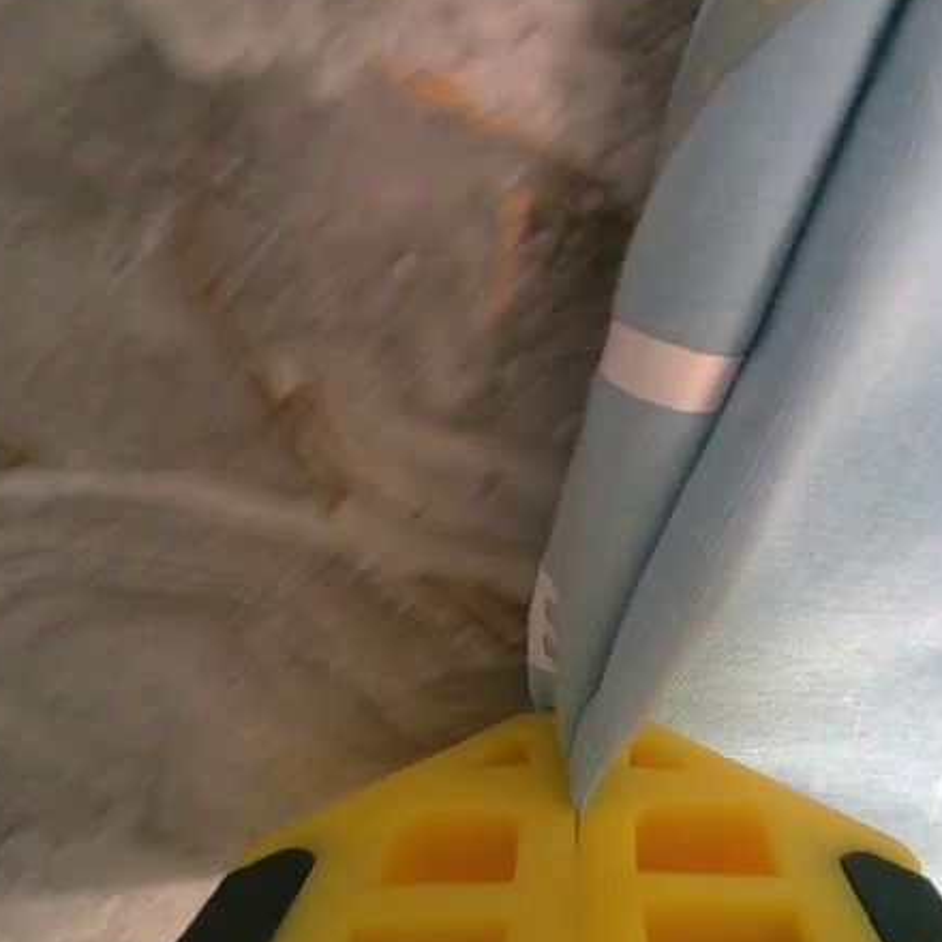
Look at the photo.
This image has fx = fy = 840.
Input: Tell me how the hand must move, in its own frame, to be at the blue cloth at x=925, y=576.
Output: Right: 0.041 m / up: 0.016 m / forward: 0.014 m.
